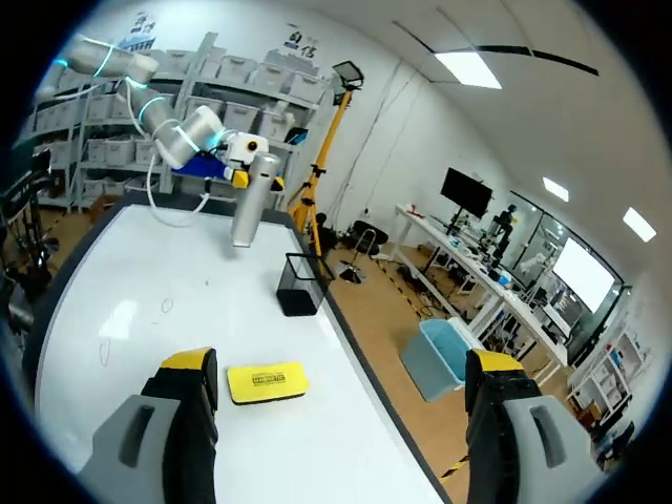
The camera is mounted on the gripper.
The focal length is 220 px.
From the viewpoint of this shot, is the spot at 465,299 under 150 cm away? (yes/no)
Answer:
No.
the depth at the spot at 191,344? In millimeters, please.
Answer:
258 mm.
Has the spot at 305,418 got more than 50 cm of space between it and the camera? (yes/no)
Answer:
No.
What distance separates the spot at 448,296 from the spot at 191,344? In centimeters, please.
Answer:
296.6 cm.
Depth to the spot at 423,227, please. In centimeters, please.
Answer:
215.1 cm.
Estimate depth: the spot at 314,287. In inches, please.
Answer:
15.9 in.
